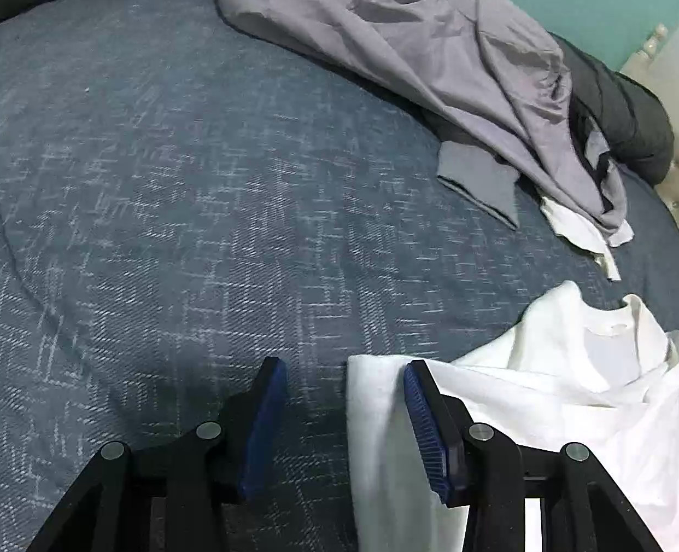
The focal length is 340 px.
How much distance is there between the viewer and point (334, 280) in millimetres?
151

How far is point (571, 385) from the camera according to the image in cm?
15.6

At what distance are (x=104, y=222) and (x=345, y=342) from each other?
12.1 centimetres

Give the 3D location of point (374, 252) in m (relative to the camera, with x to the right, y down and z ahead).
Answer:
(0.018, -0.012, 0.170)

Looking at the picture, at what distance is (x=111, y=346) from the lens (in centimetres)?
10.1

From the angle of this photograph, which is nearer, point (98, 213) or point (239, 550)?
point (239, 550)

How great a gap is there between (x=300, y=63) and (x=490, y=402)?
0.298 metres

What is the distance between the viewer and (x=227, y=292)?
130mm

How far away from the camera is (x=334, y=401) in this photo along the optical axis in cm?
12.1

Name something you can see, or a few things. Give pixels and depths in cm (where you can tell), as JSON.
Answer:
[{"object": "white T-shirt", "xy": [562, 396]}, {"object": "blue bed cover", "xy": [124, 178], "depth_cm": 14.0}]

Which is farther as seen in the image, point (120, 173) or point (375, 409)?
point (120, 173)

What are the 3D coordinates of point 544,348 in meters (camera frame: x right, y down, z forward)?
(0.122, 0.043, 0.171)

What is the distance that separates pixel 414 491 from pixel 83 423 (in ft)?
0.397

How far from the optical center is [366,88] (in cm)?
27.4

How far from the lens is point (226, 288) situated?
0.429 feet

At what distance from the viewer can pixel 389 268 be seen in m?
0.168

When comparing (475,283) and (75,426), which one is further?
(475,283)

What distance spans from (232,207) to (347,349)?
0.278 ft
